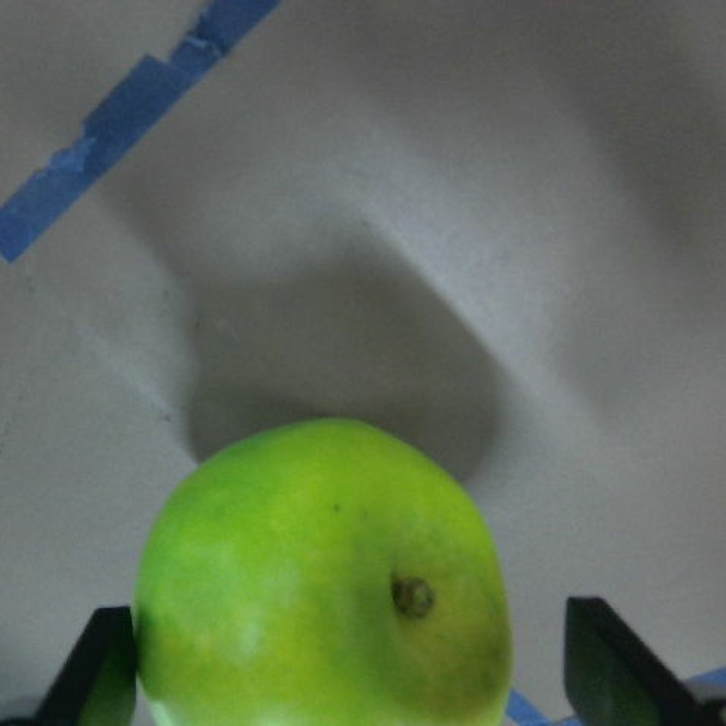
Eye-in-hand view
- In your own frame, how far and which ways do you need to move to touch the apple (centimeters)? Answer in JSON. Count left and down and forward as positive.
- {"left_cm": 0.7, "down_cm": -1.9, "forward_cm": -2.6}
